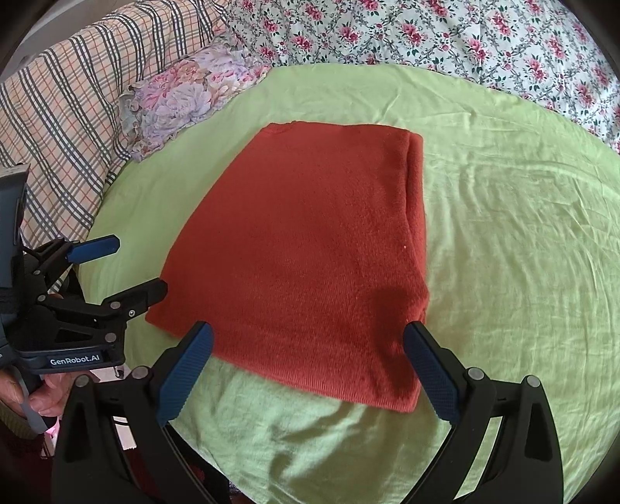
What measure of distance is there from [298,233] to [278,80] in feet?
1.73

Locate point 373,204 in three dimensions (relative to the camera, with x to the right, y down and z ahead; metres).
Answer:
(0.056, -0.043, 0.194)

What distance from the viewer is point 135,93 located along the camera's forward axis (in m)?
0.40

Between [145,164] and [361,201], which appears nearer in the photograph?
[361,201]

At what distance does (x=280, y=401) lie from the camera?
0.15m

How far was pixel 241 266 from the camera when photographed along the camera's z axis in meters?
0.19

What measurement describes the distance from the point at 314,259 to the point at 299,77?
52.2 cm

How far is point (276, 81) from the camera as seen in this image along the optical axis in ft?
1.60

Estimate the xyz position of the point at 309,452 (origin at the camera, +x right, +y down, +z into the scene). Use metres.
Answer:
(0.001, 0.142, 0.128)

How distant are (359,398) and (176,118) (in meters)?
0.70

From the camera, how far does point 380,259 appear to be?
164mm

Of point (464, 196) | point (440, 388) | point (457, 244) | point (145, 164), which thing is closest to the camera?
point (440, 388)

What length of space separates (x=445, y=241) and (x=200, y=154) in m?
0.43

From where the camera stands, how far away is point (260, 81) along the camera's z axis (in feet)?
1.69

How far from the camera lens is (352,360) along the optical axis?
0.428 feet

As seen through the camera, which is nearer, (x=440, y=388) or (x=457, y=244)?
(x=440, y=388)

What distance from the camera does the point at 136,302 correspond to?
0.406ft
